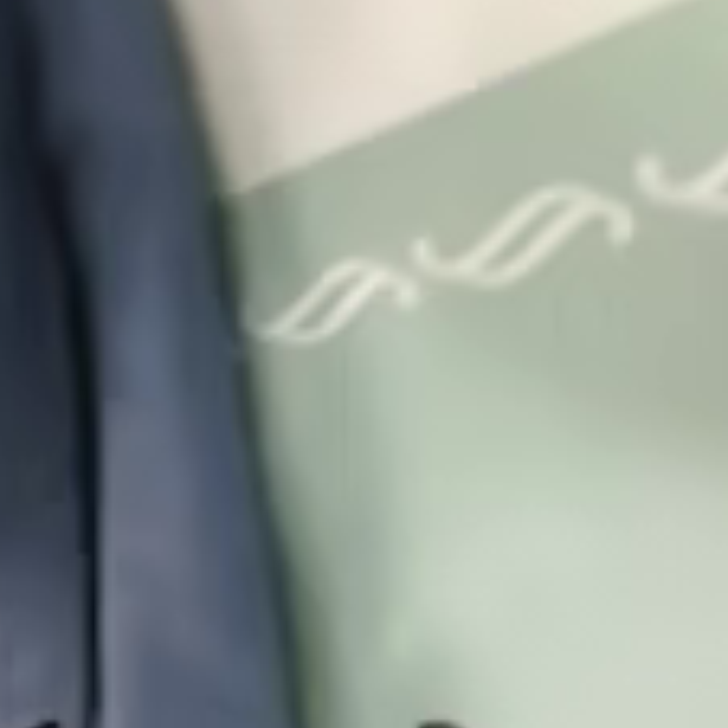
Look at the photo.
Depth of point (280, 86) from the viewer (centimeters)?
Estimated at 21.2 centimeters.
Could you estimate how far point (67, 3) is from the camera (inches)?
The camera is 8.8 inches from point (67, 3).
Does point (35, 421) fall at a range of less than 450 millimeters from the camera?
yes
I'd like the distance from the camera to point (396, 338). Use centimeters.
The camera is 21.3 centimeters from point (396, 338).
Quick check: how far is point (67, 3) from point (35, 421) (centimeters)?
Somewhere around 6.9 centimeters.
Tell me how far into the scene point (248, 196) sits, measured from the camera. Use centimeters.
22.2 centimeters, roughly.
